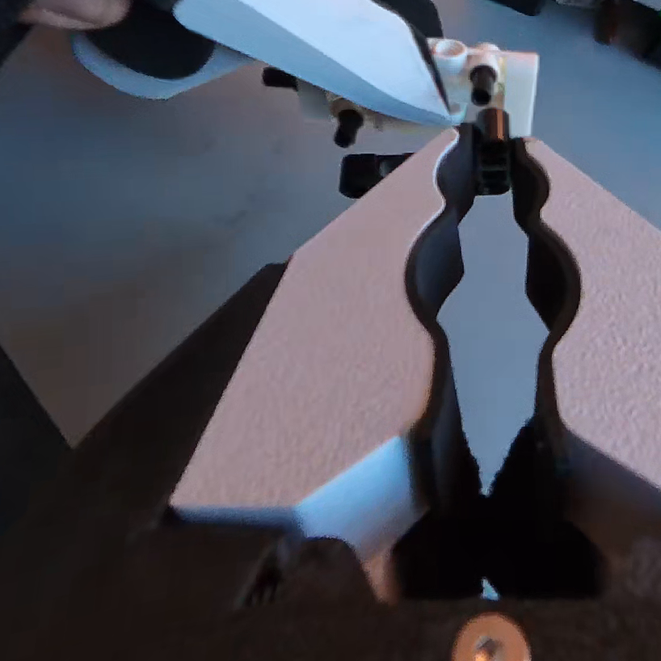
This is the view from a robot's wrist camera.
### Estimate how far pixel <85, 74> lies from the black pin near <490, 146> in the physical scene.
11.6cm

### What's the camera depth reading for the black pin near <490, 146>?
13.1cm

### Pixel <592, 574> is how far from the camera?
15.2cm

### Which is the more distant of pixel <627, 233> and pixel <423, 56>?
pixel <423, 56>

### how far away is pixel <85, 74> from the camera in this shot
18.7cm

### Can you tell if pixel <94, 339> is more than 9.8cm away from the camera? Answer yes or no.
yes

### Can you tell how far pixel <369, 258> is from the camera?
9.8cm

